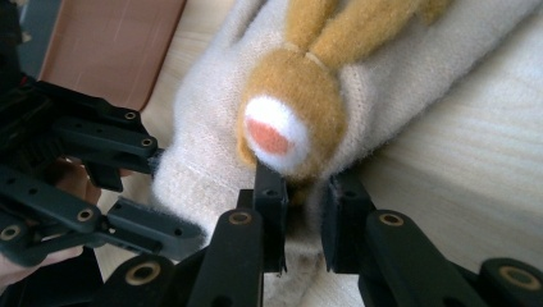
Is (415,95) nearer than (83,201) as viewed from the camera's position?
Yes

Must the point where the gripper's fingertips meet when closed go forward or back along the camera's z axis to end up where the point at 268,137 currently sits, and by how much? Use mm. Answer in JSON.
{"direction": "back", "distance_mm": 18}

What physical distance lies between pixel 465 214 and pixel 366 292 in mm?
40

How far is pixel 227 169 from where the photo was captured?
0.386 ft

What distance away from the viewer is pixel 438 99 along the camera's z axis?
0.09 meters

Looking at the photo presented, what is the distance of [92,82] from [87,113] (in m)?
0.07

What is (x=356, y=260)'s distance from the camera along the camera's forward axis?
75mm

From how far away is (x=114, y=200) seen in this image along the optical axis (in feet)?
0.85

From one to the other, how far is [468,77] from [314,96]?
0.157ft

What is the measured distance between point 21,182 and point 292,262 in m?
0.11

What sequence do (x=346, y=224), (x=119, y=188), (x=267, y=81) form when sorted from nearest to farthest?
(x=346, y=224), (x=267, y=81), (x=119, y=188)

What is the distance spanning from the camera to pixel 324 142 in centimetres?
8.5

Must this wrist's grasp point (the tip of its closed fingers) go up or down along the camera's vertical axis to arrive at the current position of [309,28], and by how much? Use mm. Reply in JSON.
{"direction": "up", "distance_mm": 47}

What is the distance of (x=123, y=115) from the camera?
6.11 inches

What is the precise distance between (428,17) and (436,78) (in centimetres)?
1.9

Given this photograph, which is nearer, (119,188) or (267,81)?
(267,81)

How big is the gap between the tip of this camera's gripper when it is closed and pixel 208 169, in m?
0.04

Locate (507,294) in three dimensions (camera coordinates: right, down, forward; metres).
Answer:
(0.039, 0.023, 0.045)

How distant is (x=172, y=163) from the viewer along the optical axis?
0.13 m

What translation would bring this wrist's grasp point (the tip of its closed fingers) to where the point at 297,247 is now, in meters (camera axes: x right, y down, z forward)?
(0.000, 0.024, -0.022)

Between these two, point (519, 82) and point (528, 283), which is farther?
point (519, 82)

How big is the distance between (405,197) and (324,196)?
0.03 meters

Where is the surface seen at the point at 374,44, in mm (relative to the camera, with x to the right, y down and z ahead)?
(32, -34, 85)

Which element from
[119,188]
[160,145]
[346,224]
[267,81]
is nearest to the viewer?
[346,224]

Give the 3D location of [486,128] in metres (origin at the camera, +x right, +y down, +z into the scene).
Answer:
(0.063, -0.007, 0.081)

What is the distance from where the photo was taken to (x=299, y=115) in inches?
3.51

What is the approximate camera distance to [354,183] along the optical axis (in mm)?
78
